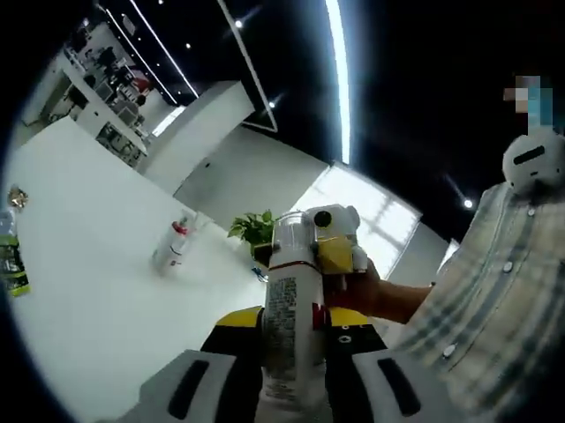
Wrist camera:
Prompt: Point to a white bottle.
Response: (290, 335)

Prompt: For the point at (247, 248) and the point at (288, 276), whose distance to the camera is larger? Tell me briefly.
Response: The point at (247, 248).

